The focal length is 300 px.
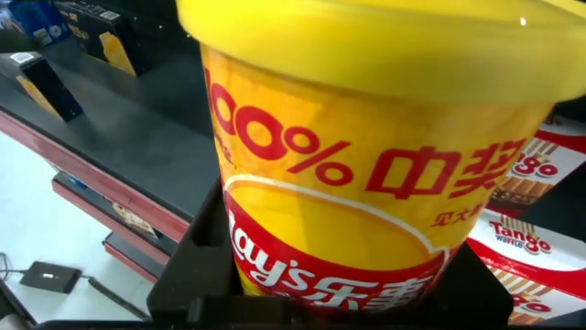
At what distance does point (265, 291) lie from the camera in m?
0.075

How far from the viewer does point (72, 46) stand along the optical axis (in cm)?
66.1

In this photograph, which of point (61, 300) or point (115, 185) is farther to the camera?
point (61, 300)

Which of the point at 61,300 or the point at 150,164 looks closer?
the point at 150,164

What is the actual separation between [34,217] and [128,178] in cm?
153.7

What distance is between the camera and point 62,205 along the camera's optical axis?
1.546 metres

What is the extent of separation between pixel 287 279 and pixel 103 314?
5.002 ft

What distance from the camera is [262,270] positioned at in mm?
71

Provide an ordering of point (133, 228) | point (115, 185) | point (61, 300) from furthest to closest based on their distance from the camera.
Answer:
point (61, 300), point (133, 228), point (115, 185)

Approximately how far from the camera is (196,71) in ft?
1.981

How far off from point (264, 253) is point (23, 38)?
2.696ft

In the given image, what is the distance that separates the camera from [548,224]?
1.221 feet

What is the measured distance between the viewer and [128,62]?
56.7 cm

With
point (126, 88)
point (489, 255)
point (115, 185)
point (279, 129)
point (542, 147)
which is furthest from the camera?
point (126, 88)

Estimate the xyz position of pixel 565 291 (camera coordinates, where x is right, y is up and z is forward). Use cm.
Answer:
(18.2, -8.5, 19.7)

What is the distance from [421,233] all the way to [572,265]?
0.228m

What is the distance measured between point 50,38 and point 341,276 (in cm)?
83.8

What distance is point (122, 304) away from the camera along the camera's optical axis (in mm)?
1268

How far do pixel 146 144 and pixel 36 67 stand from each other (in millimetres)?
191

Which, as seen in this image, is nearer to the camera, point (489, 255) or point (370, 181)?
point (370, 181)

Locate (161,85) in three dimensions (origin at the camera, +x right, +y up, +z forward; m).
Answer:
(-0.256, 0.155, 0.585)

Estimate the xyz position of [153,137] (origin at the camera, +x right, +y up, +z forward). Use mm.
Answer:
(-233, 46, 503)

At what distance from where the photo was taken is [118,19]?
512 mm
